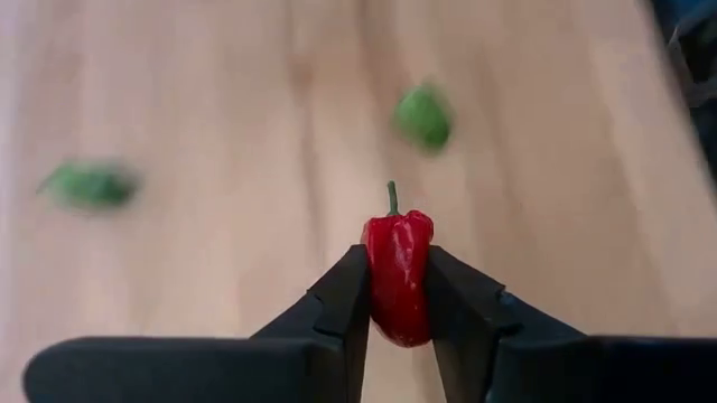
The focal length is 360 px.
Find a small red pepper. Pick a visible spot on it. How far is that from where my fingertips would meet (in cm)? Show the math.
Where the fingertips would meet: at (395, 269), depth ≈ 11.0 cm
Small red pepper: at (399, 274), depth ≈ 9.4 cm
Forward = object depth - fingertip depth = 9.4 - 11.0 = -1.6 cm
Right of the fingertips ≈ 0.0 cm
Down from the fingertips ≈ -0.1 cm
Total distance = √(forward² + right² + down²) = √((-1.6)² + 0.0² + (-0.1)²) = 1.6 cm
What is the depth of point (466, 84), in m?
0.227
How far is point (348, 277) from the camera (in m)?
0.082
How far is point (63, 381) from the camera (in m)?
0.035
